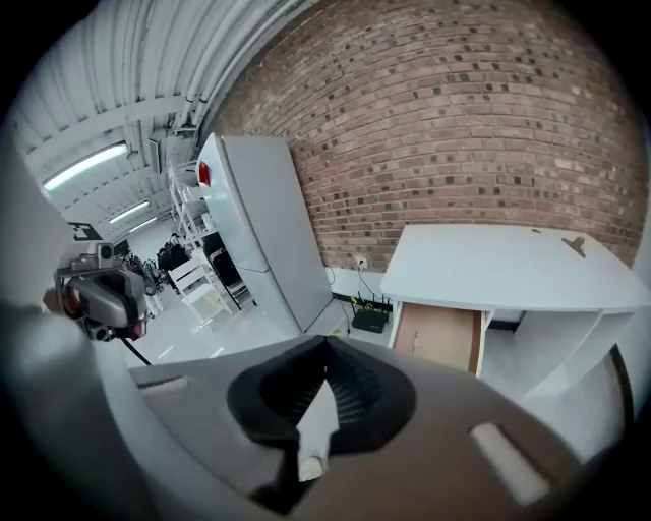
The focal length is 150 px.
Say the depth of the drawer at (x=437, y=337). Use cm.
Depth: 44.9 centimetres.

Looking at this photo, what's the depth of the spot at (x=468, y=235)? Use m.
Close to 0.552 metres.

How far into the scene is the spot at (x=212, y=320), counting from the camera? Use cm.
That's 170.6 centimetres.

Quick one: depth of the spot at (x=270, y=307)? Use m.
It's 1.209 metres away.

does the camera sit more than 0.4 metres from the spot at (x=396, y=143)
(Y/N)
Y.

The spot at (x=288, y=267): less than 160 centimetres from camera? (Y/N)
Y.

